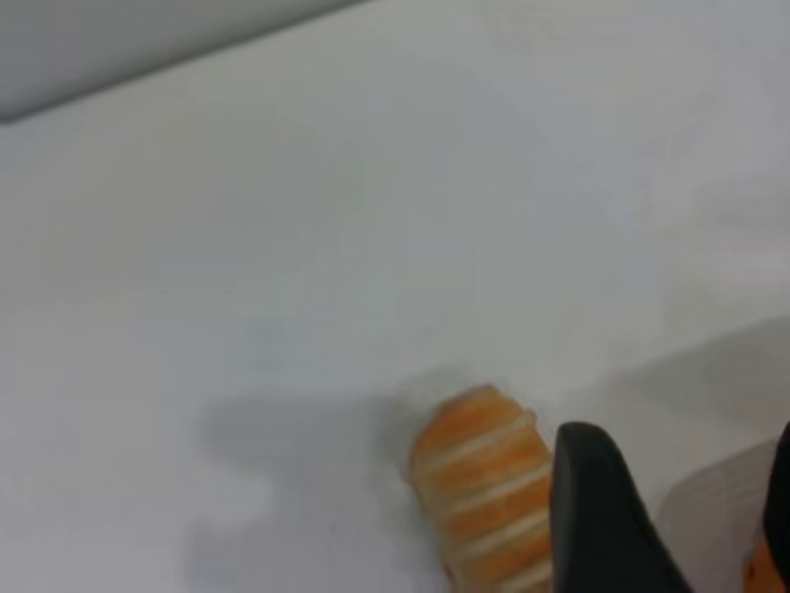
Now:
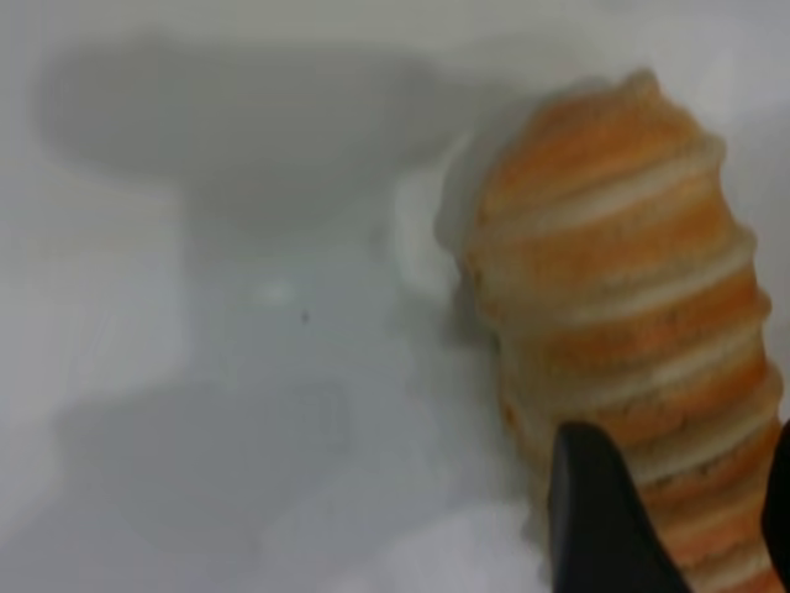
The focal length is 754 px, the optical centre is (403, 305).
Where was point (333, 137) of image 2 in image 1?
[345, 437]
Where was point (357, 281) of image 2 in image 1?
[364, 515]
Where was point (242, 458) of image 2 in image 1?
out of view
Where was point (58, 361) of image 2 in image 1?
[206, 576]
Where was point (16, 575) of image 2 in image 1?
out of view
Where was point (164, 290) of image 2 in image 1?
[260, 531]
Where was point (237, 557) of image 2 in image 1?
out of view
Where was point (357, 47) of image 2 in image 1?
[354, 390]
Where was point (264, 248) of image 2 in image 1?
[312, 502]
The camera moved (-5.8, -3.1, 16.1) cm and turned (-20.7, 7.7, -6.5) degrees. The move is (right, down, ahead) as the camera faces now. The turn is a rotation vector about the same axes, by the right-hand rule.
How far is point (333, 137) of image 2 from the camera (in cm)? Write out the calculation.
Same point in image 1: (345, 437)
Lens distortion: small
Corrected for the turn = (345, 437) rotated by (20.7, -7.7, 6.5) degrees = (241, 148)
Disparity in x = 241 - 333 = -92 px
Pixels from centre = 241 - 403 = -162 px
Depth = (focal length · move right - pixels from centre · move ahead) / disparity = (754 · (-5.8) - (-162) · 16.1) / (-92) = (-4373.2 - (-2608.2)) / (-92) = -1765 / (-92) = 19.2 cm
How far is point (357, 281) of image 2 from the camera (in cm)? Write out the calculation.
Same point in image 1: (364, 515)
Lens distortion: small
Corrected for the turn = (364, 515) rotated by (20.7, -7.7, 6.5) degrees = (255, 227)
Disparity in x = 255 - 357 = -102 px
Pixels from centre = 255 - 403 = -148 px
Depth = (focal length · move right - pixels from centre · move ahead) / disparity = (754 · (-5.8) - (-148) · 16.1) / (-102) = (-4373.2 - (-2382.8)) / (-102) = -1990.4 / (-102) = 19.5 cm
